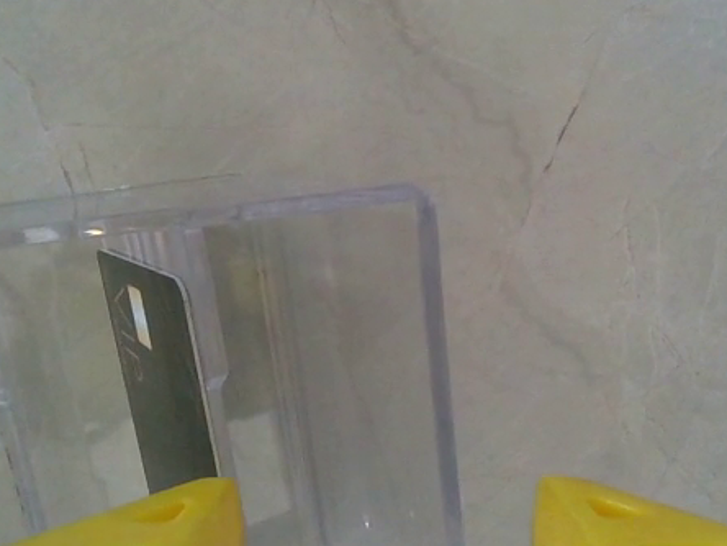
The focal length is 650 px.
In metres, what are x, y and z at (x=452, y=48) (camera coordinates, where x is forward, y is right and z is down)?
(0.148, 0.021, -0.052)

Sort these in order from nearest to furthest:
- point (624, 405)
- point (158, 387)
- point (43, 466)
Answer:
point (158, 387) < point (43, 466) < point (624, 405)

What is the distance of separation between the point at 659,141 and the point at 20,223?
153mm

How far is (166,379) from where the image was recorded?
0.121 meters

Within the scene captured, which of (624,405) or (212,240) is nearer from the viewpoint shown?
(212,240)

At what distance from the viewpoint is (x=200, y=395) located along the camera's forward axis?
0.362 feet

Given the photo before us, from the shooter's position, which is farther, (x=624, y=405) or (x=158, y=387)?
(x=624, y=405)

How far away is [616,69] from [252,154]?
9.2cm

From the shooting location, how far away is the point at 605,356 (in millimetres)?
173

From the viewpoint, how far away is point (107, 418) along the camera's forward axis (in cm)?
14.7

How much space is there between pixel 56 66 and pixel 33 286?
0.151ft

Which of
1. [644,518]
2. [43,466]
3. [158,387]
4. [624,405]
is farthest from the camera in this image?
[624,405]

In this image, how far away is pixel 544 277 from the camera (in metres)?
0.164

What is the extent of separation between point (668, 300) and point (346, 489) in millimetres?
101

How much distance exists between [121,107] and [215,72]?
0.068ft

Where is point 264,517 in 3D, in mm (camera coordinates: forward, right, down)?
(160, -24, 60)

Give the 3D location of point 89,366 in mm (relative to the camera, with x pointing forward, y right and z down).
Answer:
(144, -61, 21)

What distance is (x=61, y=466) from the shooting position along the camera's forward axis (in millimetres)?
147

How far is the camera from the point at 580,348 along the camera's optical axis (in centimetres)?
17.1

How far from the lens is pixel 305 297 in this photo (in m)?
0.151

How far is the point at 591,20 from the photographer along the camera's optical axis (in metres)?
0.154

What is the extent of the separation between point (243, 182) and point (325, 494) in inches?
3.14
